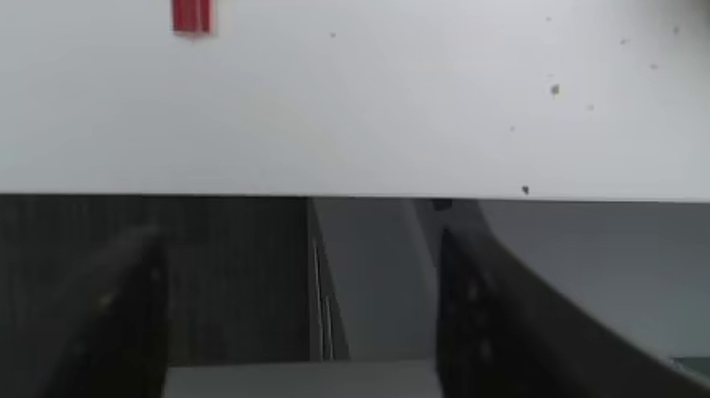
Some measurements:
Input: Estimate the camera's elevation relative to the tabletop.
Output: 208 mm
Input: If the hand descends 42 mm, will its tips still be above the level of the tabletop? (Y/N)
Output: Y
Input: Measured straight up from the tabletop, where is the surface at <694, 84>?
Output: 0 mm
